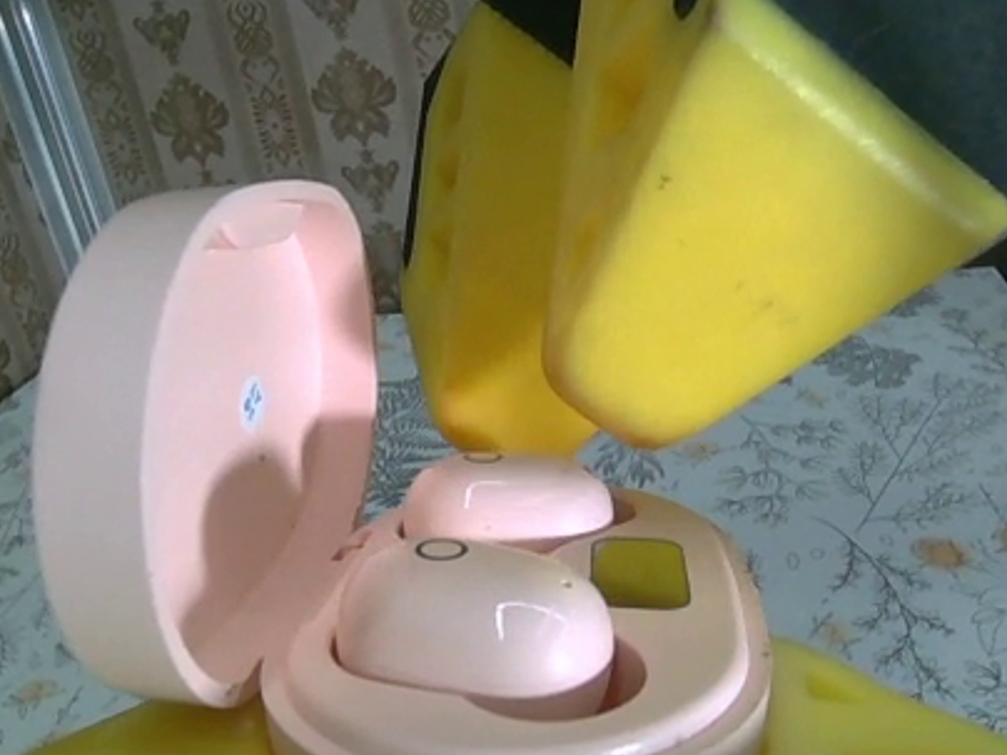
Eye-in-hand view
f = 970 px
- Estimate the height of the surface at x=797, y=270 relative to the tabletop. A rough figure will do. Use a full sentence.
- The surface at x=797, y=270 is 233 millimeters above the tabletop.
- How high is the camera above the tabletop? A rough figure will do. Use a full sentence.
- The camera is 264 millimeters above the tabletop.
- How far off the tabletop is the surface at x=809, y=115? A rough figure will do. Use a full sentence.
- Relative to the tabletop, the height of the surface at x=809, y=115 is 246 millimeters.
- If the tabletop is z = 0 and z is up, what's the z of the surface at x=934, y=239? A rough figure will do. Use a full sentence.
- Relative to the tabletop, the height of the surface at x=934, y=239 is 234 millimeters.
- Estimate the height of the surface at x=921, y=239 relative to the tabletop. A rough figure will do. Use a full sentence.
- Relative to the tabletop, the height of the surface at x=921, y=239 is 234 millimeters.
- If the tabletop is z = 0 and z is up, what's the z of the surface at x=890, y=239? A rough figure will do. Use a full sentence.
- The surface at x=890, y=239 is 234 millimeters above the tabletop.
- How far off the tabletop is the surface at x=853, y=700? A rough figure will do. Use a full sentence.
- The surface at x=853, y=700 is 206 millimeters above the tabletop.
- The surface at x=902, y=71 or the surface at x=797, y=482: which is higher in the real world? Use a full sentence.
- Of the surface at x=902, y=71 and the surface at x=797, y=482, the surface at x=902, y=71 is higher.
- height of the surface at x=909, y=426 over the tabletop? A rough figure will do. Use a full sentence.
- The surface at x=909, y=426 is 0 millimeters above the tabletop.
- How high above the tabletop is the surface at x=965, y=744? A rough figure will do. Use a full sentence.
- Measured up from the tabletop, the surface at x=965, y=744 is at 207 millimeters.
